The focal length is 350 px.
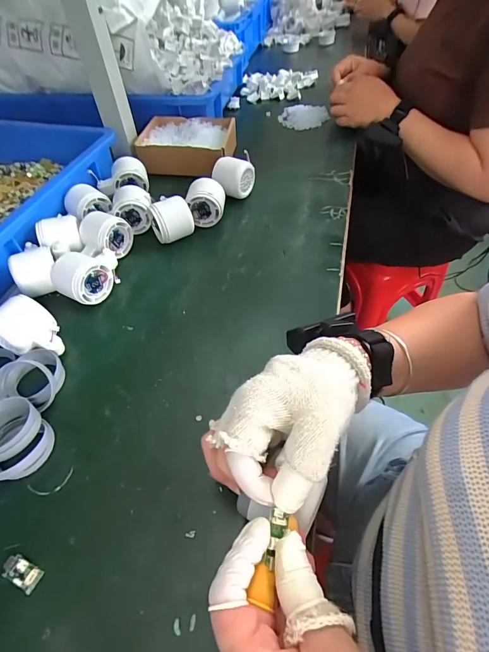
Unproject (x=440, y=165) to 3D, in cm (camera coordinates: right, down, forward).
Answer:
(38.8, -31.9, 69.7)

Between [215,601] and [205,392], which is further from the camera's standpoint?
[205,392]

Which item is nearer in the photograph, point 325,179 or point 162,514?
point 162,514

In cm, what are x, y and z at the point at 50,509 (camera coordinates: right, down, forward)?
(-17.3, 16.4, 31.4)

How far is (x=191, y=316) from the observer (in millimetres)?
448

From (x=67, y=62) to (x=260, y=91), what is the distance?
0.503 metres

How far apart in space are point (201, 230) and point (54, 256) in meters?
0.214

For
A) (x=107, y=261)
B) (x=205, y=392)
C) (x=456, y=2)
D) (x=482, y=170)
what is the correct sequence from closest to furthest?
(x=205, y=392) < (x=107, y=261) < (x=482, y=170) < (x=456, y=2)

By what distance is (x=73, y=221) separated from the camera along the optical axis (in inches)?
20.13

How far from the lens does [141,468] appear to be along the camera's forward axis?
33.0cm

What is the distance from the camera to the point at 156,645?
0.818ft

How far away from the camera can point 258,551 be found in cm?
20.2

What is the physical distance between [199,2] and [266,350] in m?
0.996

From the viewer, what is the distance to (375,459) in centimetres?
46.1

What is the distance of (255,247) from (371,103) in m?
0.489

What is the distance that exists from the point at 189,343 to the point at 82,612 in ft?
0.839

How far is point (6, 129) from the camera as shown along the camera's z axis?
72.5cm

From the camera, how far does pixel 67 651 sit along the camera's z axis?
0.816 feet

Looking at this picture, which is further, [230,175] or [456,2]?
[456,2]

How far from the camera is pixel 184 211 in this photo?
0.519 metres

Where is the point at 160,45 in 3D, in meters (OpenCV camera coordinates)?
(-0.173, -0.576, 0.722)

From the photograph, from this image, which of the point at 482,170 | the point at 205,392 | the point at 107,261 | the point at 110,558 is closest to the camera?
the point at 110,558

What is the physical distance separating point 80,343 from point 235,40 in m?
0.929
